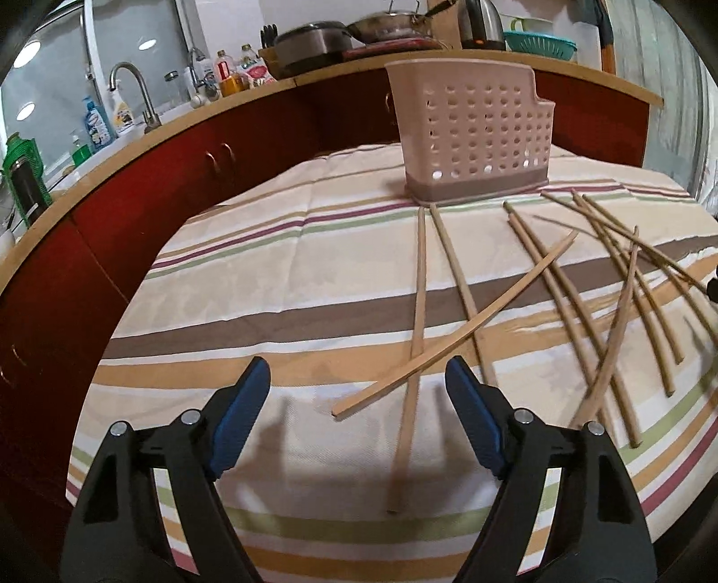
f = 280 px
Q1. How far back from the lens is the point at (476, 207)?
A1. About 249 mm

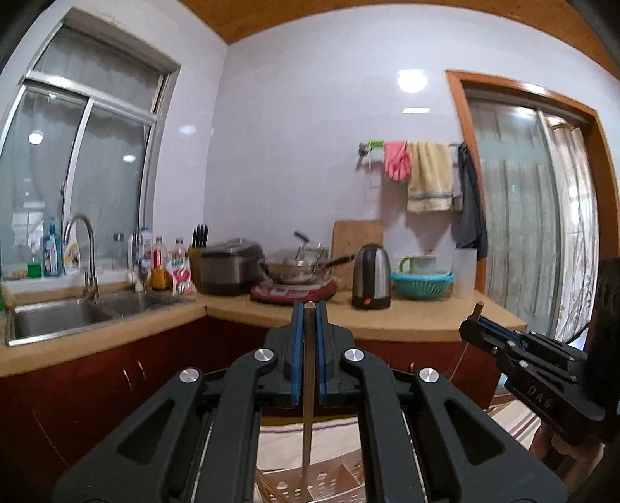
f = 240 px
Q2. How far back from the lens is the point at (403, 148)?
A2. About 1029 mm

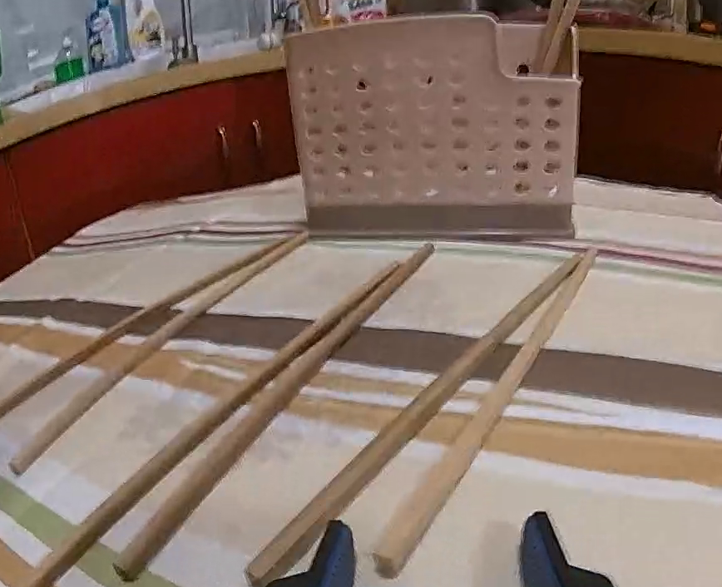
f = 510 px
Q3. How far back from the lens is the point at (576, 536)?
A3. About 113 mm

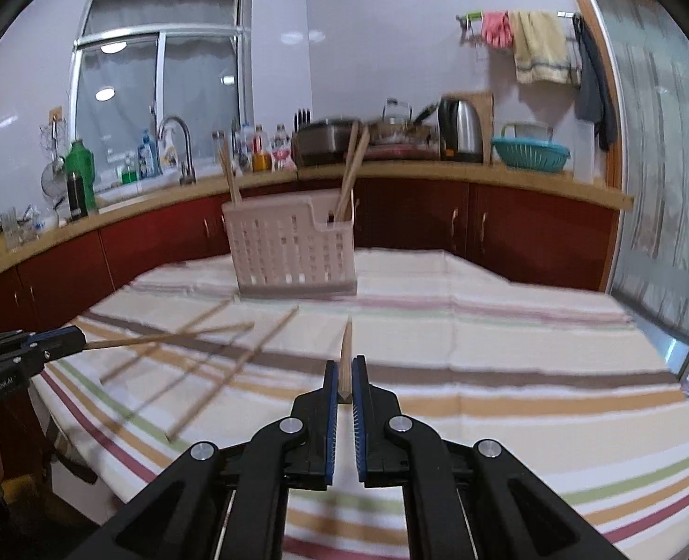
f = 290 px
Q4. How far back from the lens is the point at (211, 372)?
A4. About 273 mm

